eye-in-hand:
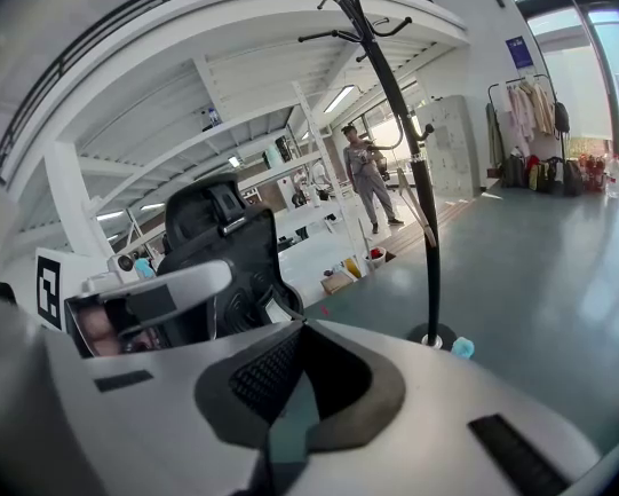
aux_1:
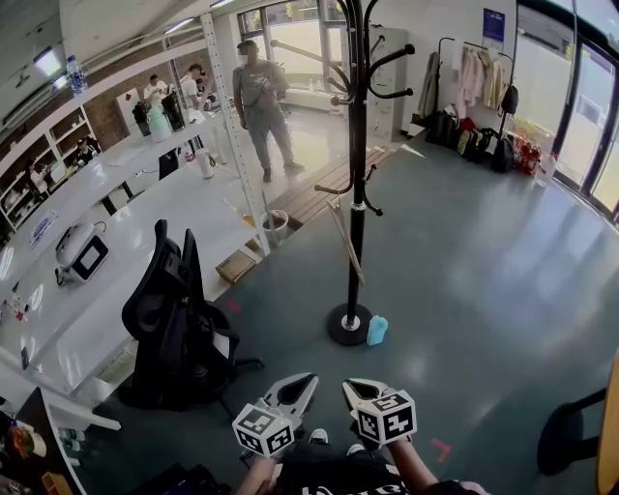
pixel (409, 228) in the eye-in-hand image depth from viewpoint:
2.3 meters.
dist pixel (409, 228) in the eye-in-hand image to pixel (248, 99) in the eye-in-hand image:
3.3 meters.
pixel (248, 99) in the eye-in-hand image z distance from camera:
2.2 meters.
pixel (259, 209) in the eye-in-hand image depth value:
0.6 meters.
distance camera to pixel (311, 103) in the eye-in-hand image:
3.1 meters.
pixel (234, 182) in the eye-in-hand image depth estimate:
0.6 meters.
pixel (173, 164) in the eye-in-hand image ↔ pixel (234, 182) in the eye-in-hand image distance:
1.1 meters.
